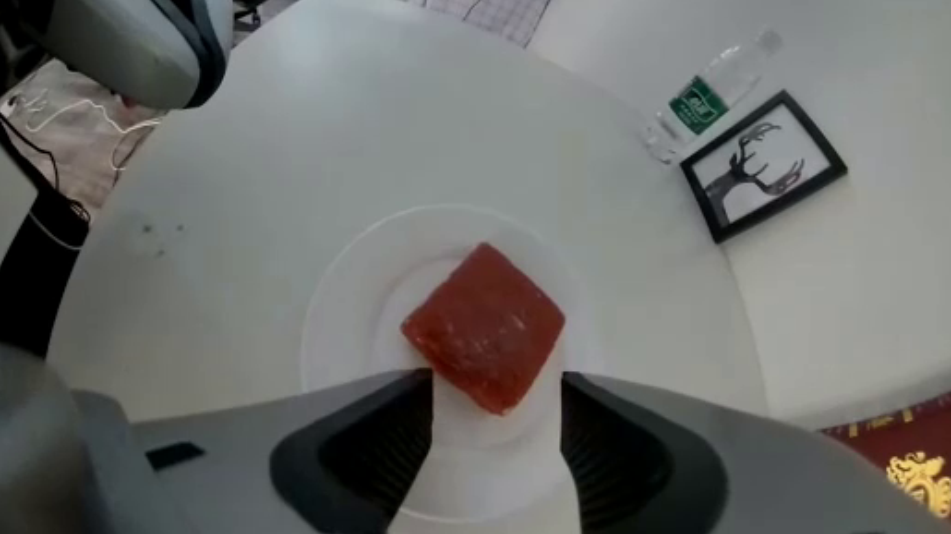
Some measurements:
**How far from the camera would you say the white plate at (488, 468) is (mm)? Digits only.**
105

**How wide does the meat at (488, 329) measure (mm)? Digits only.**
59

